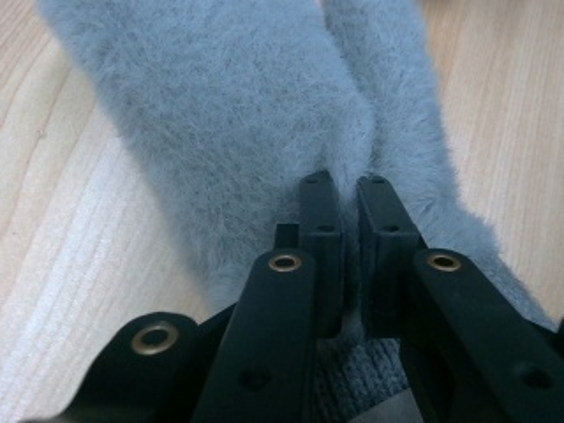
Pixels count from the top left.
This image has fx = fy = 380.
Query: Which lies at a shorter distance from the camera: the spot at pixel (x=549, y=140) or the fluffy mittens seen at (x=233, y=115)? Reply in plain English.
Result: That would be the fluffy mittens seen at (x=233, y=115).
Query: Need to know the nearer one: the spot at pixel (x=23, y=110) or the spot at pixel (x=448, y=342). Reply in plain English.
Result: The closer one is the spot at pixel (x=448, y=342).
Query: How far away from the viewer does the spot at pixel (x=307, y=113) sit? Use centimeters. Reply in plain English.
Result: It's roughly 15.1 centimetres from the lens.
